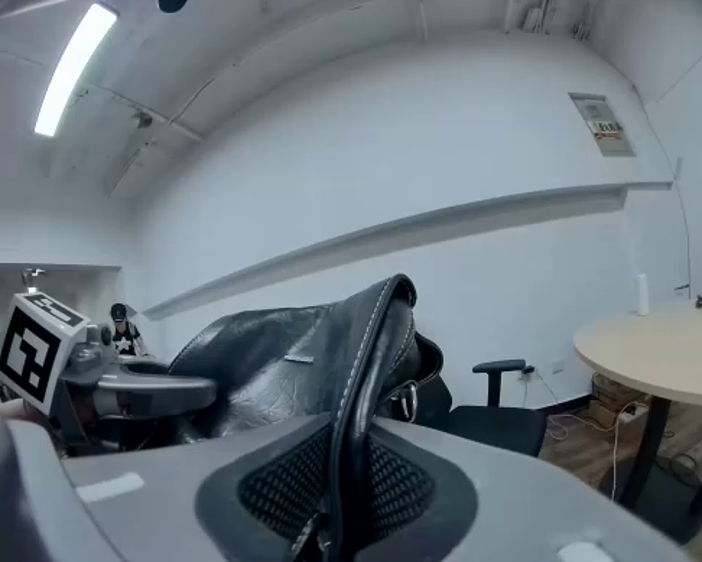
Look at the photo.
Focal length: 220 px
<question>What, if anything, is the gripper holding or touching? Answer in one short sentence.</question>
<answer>The gripper is holding the strap of a black leather-like bag.</answer>
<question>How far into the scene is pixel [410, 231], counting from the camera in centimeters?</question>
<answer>138.3 cm</answer>
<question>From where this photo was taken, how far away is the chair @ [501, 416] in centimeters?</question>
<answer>69.3 cm</answer>
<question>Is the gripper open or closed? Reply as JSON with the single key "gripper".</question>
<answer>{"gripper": "closed"}</answer>
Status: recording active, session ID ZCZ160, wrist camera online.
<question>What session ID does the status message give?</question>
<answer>ZCZ160</answer>
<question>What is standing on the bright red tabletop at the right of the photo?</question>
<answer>The tabletop is pale wood-coloured, not red; a white cylinder stands on it.</answer>
